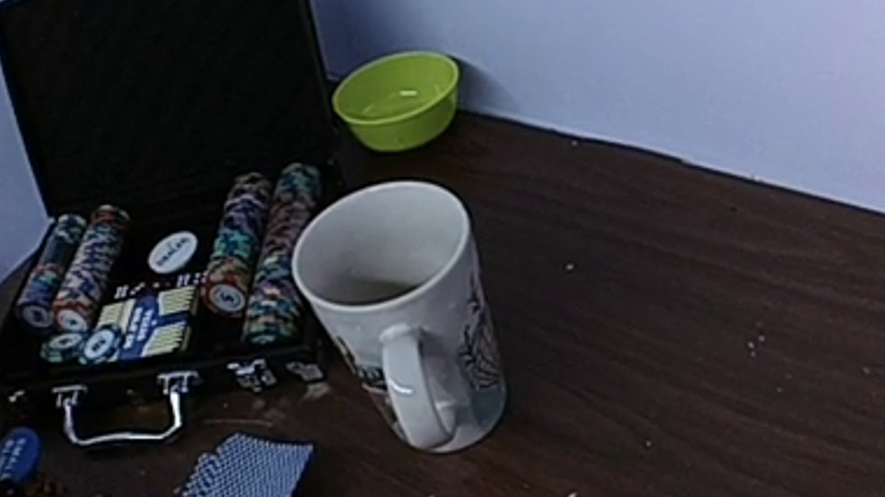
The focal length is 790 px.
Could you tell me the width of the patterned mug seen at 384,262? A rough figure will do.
It measures about 8 centimetres.
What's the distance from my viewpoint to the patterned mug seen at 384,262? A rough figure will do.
The patterned mug seen at 384,262 sits about 43 centimetres away.
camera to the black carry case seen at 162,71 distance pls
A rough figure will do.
It's roughly 61 centimetres from the lens.
